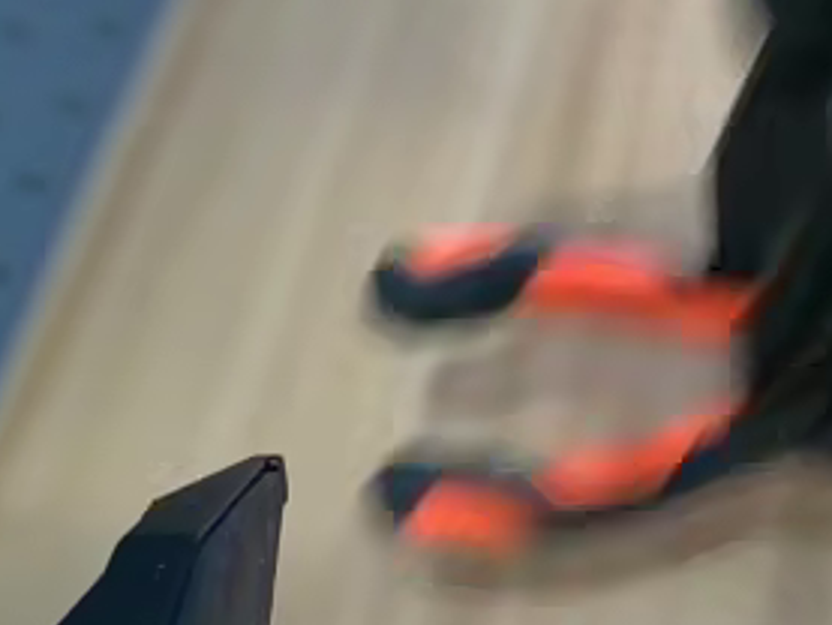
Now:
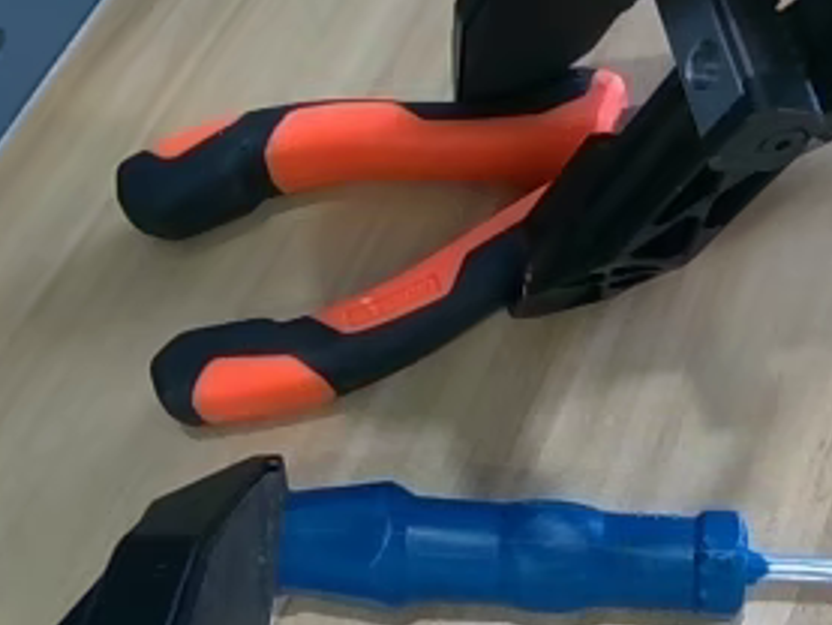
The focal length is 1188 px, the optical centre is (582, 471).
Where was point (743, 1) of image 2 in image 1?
moved
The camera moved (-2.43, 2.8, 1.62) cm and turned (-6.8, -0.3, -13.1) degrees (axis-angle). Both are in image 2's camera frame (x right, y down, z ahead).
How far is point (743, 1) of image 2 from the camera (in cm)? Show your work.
Match in image 1: it moved, so can't triangulate
Estimated depth ~ 16.4 cm
